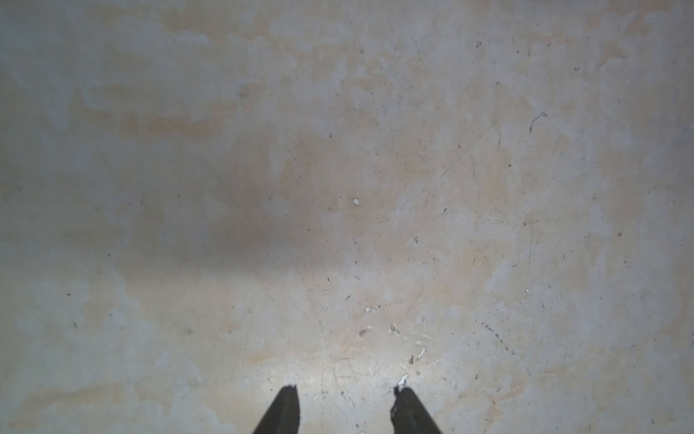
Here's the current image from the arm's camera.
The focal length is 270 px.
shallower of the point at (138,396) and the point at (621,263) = the point at (138,396)
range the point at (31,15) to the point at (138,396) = 18.9 cm
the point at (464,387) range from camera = 18.6 cm
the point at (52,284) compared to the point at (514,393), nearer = the point at (52,284)
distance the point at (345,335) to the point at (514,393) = 13.1 cm
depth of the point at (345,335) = 16.7 cm
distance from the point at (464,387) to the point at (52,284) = 25.0 cm
